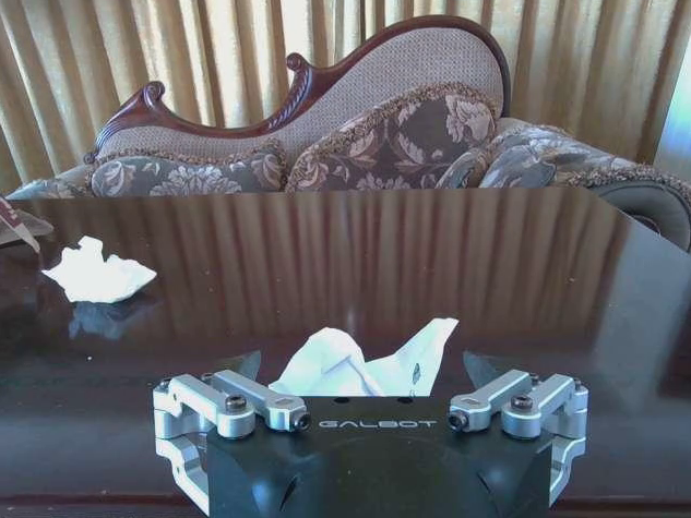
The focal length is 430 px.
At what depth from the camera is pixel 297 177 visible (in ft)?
4.92

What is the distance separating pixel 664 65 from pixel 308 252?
2.46 meters

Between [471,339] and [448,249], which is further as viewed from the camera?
[448,249]

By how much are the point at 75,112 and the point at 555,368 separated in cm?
263.8

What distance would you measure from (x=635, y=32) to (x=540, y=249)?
90.39 inches

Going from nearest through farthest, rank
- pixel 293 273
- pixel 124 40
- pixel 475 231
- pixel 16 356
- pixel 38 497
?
pixel 38 497 < pixel 16 356 < pixel 293 273 < pixel 475 231 < pixel 124 40

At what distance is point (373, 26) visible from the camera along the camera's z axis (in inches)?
80.28

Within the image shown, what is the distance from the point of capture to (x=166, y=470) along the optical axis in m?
0.21

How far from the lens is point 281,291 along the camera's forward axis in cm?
35.8

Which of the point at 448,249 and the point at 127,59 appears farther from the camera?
the point at 127,59

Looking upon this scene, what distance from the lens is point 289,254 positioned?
42.0 cm

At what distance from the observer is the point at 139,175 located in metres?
1.50

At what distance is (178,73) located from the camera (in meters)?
2.13

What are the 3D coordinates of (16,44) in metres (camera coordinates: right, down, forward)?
(-1.595, -1.045, 2.057)

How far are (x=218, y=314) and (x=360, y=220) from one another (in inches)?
8.61

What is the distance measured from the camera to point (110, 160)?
151.5 cm

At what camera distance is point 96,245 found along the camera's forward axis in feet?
1.16

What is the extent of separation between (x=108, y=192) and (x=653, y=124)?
2547 millimetres

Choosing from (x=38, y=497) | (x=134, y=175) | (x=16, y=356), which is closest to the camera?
(x=38, y=497)

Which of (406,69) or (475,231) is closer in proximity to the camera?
(475,231)

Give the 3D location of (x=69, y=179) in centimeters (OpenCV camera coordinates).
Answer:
(-100.0, -28.9, 153.1)

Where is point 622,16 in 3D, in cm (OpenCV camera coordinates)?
(131.4, -115.0, 202.8)

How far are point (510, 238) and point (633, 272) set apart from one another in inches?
4.43
